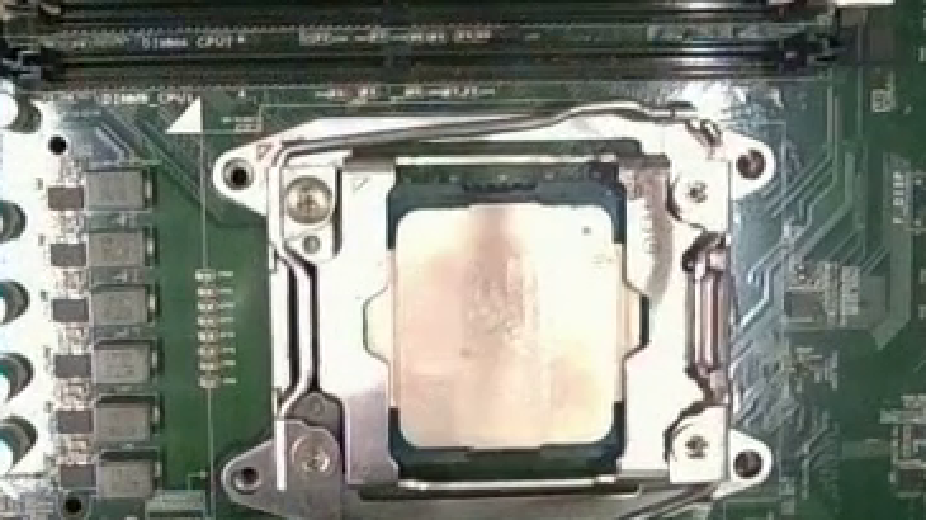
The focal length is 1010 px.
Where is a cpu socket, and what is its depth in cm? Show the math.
Position in the image: (506, 285)
Opposite edges: (272, 325), (728, 309)
Span in pixels = sqrt((728 - 272)^2 + (325 - 309)^2) = 456 px
True span ≈ 8.4 cm
Distance = focal length * true span / span in pixels = 1010 * 8.4 / 456 = 18.6 cm
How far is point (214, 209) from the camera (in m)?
0.185
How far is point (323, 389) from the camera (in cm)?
18.3
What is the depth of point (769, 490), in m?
0.193
